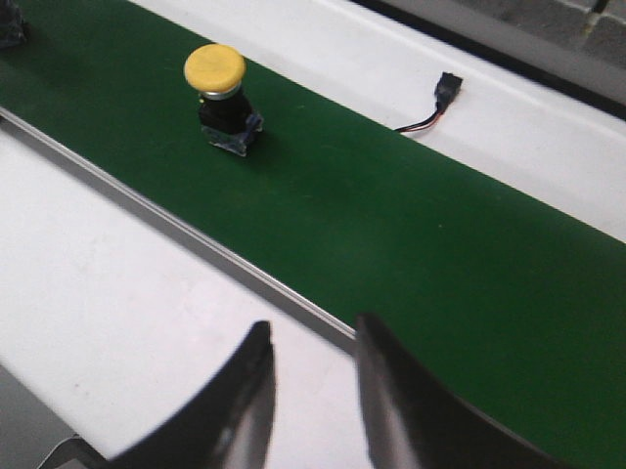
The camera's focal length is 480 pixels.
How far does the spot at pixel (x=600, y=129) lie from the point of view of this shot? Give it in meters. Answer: Depth: 0.439 m.
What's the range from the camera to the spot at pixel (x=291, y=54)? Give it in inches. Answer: Depth: 19.3 in.
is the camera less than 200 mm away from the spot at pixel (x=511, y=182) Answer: No
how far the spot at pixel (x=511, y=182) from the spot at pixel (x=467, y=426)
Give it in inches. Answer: About 15.1 in apart.
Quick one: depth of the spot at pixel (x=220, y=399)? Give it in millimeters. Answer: 78 mm.
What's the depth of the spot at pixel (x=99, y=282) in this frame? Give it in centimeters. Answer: Estimated at 38.7 cm.
